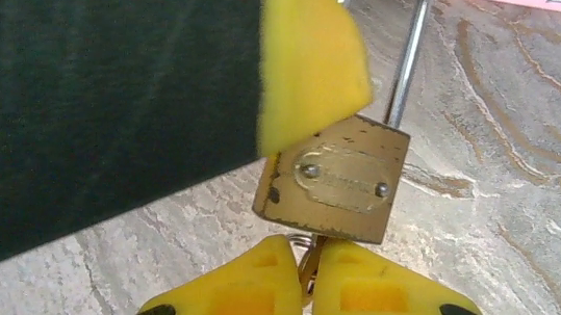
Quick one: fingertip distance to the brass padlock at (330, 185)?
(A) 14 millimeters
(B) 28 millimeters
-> (B)
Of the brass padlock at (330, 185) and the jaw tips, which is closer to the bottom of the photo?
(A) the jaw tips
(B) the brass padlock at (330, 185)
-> (A)
